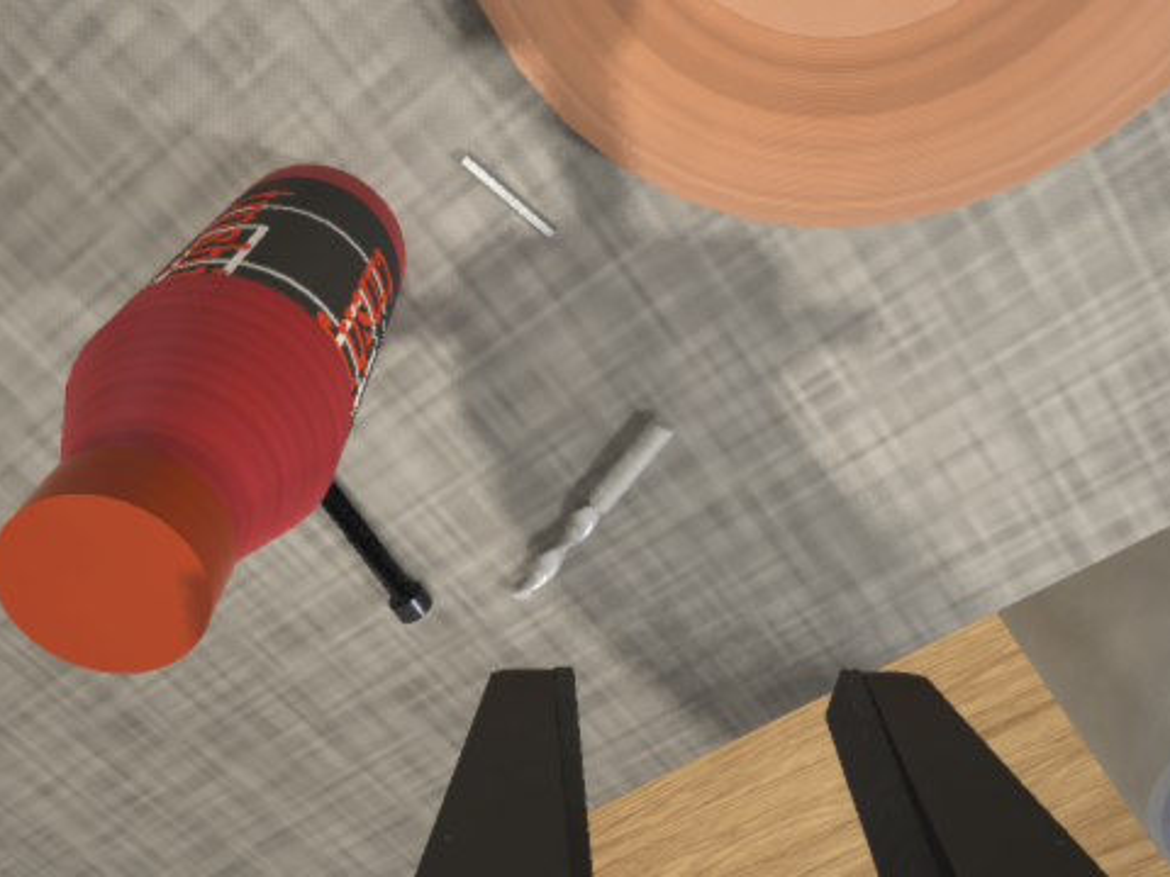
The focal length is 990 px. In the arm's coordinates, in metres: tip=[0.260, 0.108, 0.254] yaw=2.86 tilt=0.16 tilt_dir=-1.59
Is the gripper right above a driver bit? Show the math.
Driver bit: pixel (508, 196)
Where the gripper would land: (588, 185)
Error right in the picture ≈ -0.020 m
Error up in the picture ≈ -0.003 m
Picture right, in the arm's axes = (cos(yaw), sin(yaw)) = (cos(2.86), sin(2.86)) = (-0.961, 0.278)
Picture up, in the arm's axes = (-sin(yaw), cos(yaw)) = (-0.278, -0.961)
Move = error right * picture right + error up * picture up = -0.020 * (-0.961, 0.278) + (-0.003) * (-0.278, -0.961) = (0.020, -0.003) m
New position = tip + move = (0.260, 0.108) + (0.020, -0.003) = (0.280, 0.105) m
Distance to move = sqrt(0.020^2 + (-0.003)^2) = 0.02022 m
Lined up (within 0.02 m)? 0.02022 >= 0.02, so no
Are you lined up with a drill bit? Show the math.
Drill bit: pixel (600, 500)
Where the gripper would land: (588, 185)
Error right in the picture ≈ 0.010 m
Error up in the picture ≈ -0.091 m
Picture right, in the arm's axes = (cos(yaw), sin(yaw)) = (cos(2.86), sin(2.86)) = (-0.961, 0.278)
Picture up, in the arm's axes = (-sin(yaw), cos(yaw)) = (-0.278, -0.961)
Move = error right * picture right + error up * picture up = 0.010 * (-0.961, 0.278) + (-0.091) * (-0.278, -0.961) = (0.016, 0.090) m
New position = tip + move = (0.260, 0.108) + (0.016, 0.090) = (0.276, 0.198) m
Distance to move = sqrt(0.016^2 + 0.090^2) = 0.091 m
Lined up (within 0.02 m)? 0.091 >= 0.02, so no
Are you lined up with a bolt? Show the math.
Bolt: pixel (376, 559)
Where the gripper would land: (588, 185)
Error right in the picture ≈ -0.058 m
Error up in the picture ≈ -0.114 m
Picture right, in the arm's axes = (cos(yaw), sin(yaw)) = (cos(2.86), sin(2.86)) = (-0.961, 0.278)
Picture up, in the arm's axes = (-sin(yaw), cos(yaw)) = (-0.278, -0.961)
Move = error right * picture right + error up * picture up = -0.058 * (-0.961, 0.278) + (-0.114) * (-0.278, -0.961) = (0.087, 0.093) m
New position = tip + move = (0.260, 0.108) + (0.087, 0.093) = (0.347, 0.201) m
Distance to move = sqrt(0.087^2 + 0.093^2) = 0.127 m
Lined up (within 0.02 m)? 0.127 >= 0.02, so no
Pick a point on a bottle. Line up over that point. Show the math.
Bottle: pixel (203, 422)
Where the gripper would land: (588, 185)
Error right in the picture ≈ -0.064 m
Error up in the picture ≈ -0.007 m
Picture right, in the arm's axes = (cos(yaw), sin(yaw)) = (cos(2.86), sin(2.86)) = (-0.961, 0.278)
Picture up, in the arm's axes = (-sin(yaw), cos(yaw)) = (-0.278, -0.961)
Move = error right * picture right + error up * picture up = -0.064 * (-0.961, 0.278) + (-0.007) * (-0.278, -0.961) = (0.063, -0.011) m
New position = tip + move = (0.260, 0.108) + (0.063, -0.011) = (0.323, 0.097) m
Distance to move = sqrt(0.063^2 + (-0.011)^2) = 0.064 m
Lined up before the move (within 0.02 m)? 0.064 >= 0.02, so no
